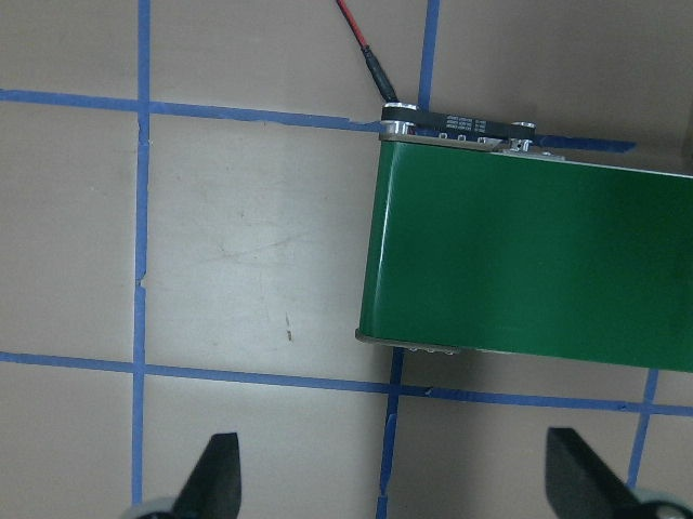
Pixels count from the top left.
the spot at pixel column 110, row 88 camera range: 42.7 cm.
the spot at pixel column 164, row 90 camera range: 42.7 cm.
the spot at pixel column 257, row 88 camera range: 42.7 cm.
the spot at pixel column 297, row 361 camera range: 47.0 cm.
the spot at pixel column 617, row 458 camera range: 48.5 cm.
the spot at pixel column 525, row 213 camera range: 37.5 cm.
